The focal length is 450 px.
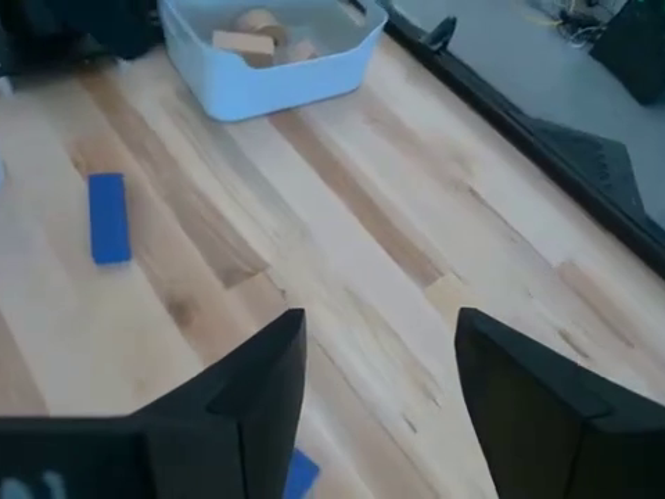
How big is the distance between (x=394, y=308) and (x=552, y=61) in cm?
249.3

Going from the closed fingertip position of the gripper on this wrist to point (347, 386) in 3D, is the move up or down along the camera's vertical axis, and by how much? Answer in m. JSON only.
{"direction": "down", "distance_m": 0.077}

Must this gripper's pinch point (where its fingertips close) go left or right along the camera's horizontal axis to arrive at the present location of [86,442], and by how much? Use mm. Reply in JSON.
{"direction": "left", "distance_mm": 31}

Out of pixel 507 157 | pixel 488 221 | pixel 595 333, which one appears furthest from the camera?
pixel 507 157

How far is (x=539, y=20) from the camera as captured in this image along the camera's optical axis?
2.58 meters

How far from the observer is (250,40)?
18.10 inches

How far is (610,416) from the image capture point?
0.06 metres

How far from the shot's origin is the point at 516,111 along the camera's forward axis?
1.730 ft

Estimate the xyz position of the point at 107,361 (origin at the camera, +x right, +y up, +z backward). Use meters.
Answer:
(-0.147, -0.073, -0.292)

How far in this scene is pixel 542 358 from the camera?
0.08m

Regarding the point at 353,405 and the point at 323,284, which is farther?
the point at 323,284

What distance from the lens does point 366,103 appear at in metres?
0.50

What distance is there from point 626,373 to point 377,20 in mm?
405

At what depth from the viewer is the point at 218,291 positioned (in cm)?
33.7

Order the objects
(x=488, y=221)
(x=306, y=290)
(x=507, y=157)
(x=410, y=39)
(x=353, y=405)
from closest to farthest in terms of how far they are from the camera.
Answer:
1. (x=353, y=405)
2. (x=306, y=290)
3. (x=488, y=221)
4. (x=507, y=157)
5. (x=410, y=39)

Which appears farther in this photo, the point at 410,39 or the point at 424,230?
the point at 410,39

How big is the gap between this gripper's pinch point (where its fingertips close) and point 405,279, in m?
0.28

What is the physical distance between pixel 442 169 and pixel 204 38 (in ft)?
0.94

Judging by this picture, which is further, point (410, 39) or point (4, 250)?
point (410, 39)

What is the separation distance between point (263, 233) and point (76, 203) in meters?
0.15

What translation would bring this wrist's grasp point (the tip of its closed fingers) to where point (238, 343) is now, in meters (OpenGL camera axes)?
(-0.078, -0.047, -0.209)

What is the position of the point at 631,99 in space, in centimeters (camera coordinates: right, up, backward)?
(155.8, 78.5, -230.0)

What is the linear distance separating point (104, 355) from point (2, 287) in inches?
3.43

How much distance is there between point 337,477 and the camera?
0.28 metres

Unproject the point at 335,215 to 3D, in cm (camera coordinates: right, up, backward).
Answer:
(0.3, 3.0, -40.3)

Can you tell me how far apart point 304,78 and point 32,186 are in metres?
0.25

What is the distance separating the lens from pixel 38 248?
1.068 ft
